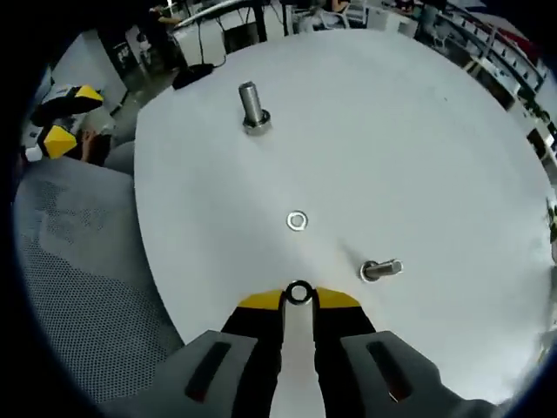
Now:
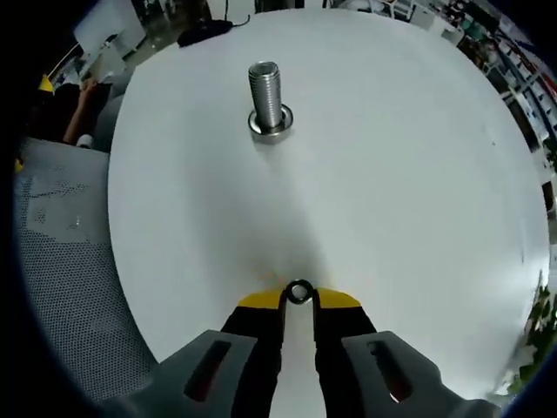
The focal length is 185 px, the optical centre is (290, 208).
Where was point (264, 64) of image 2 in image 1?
[246, 83]
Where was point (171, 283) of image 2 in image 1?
[196, 239]
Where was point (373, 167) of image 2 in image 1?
[330, 132]
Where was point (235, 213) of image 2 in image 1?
[242, 177]
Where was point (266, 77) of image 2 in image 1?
[248, 89]
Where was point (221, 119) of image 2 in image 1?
[223, 129]
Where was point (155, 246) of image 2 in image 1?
[182, 217]
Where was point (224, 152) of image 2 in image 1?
[229, 146]
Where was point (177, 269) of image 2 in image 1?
[201, 227]
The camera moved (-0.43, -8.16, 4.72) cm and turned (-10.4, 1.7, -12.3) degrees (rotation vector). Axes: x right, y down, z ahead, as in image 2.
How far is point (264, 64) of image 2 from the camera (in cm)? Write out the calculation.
In image 1: (246, 83)
Lens distortion: too large to triangulate
Depth by eye ≈ 8.3 cm
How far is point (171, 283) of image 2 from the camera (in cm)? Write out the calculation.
In image 1: (196, 239)
Lens distortion: too large to triangulate
Depth by eye ≈ 11.9 cm
